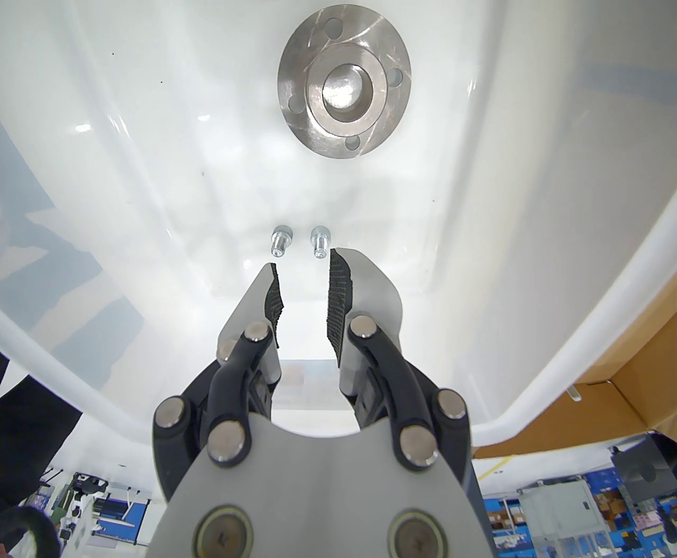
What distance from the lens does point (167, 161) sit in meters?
0.135

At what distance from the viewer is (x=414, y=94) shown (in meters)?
0.110

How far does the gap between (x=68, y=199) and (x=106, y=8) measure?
0.359 feet

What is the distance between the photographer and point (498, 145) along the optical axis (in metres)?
0.120

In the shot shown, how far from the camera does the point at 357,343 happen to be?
81 millimetres

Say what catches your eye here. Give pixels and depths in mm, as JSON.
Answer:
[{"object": "metal flange disc", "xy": [344, 80], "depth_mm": 93}]

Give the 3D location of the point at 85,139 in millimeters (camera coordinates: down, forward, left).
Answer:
(-69, 128, 124)

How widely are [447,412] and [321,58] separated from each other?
12.1 centimetres

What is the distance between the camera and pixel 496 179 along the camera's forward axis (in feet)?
0.430

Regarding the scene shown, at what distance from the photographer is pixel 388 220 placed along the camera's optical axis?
15.2cm

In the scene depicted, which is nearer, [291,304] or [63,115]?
[63,115]

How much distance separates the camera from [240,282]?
19.1 centimetres

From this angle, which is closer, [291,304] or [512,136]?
[512,136]

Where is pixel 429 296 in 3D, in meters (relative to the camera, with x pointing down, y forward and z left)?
(0.020, 0.190, -0.080)

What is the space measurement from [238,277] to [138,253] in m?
0.069

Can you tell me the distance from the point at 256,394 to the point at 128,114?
0.143m

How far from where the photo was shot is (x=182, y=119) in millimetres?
122

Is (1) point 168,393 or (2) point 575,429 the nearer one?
(1) point 168,393
